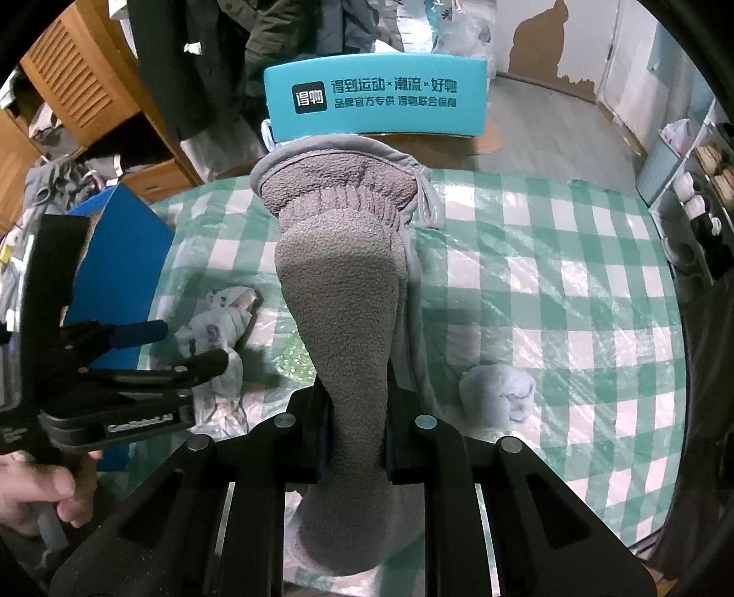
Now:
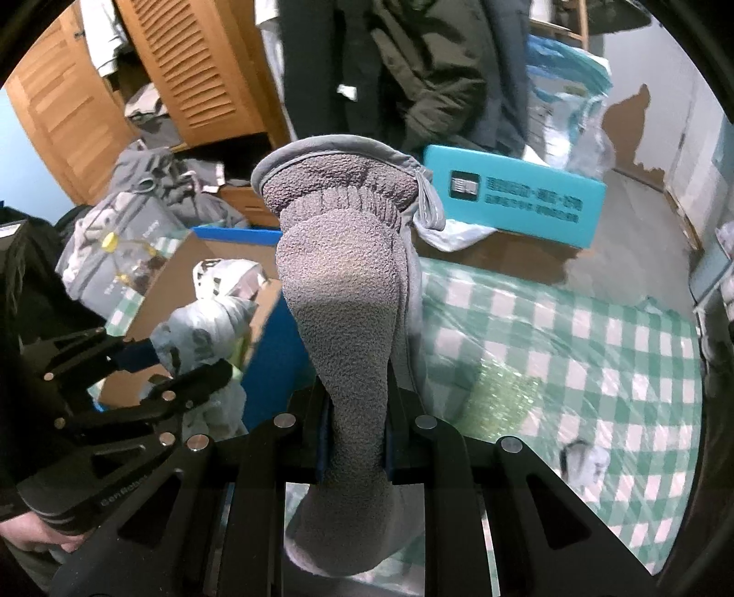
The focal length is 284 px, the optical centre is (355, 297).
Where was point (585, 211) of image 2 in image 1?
[462, 91]
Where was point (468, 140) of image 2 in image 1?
[311, 54]
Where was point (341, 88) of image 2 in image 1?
[187, 47]
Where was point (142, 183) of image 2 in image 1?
[39, 194]
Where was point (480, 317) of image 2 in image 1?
hidden
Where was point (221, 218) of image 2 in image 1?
hidden
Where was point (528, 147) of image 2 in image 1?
[378, 41]
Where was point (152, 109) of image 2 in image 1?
[49, 123]
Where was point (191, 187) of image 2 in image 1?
[95, 186]
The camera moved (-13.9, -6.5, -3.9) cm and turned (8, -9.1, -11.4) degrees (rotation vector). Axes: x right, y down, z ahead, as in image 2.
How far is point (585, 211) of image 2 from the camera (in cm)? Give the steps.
In image 1: (462, 91)
Lens distortion: too large to triangulate
Depth: about 35.7 cm
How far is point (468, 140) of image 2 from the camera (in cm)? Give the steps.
In image 1: (311, 54)
Lens distortion: too large to triangulate
Depth: about 41.8 cm
